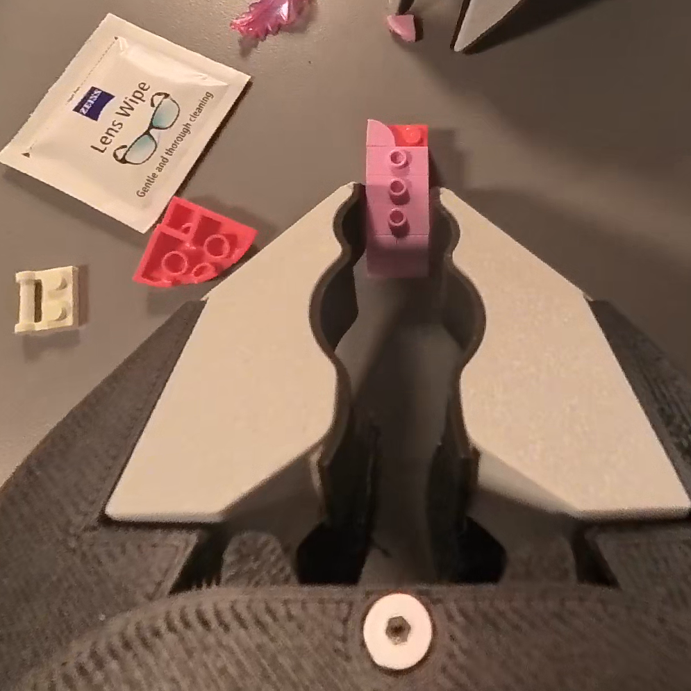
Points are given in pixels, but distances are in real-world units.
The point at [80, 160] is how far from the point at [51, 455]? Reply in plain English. My estimate is 11.1 cm.
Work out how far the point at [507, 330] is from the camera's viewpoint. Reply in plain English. Estimated at 8.8 cm.
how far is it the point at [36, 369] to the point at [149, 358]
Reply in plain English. Roughly 8.3 cm.
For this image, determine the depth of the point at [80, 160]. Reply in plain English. Approximately 15.9 cm.
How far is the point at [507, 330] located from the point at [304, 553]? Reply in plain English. Somewhere around 8.2 cm.
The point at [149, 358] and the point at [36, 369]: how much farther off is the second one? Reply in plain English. Roughly 6.7 cm.
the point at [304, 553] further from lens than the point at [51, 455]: yep
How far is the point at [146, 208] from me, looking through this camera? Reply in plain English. The depth is 15.6 cm.
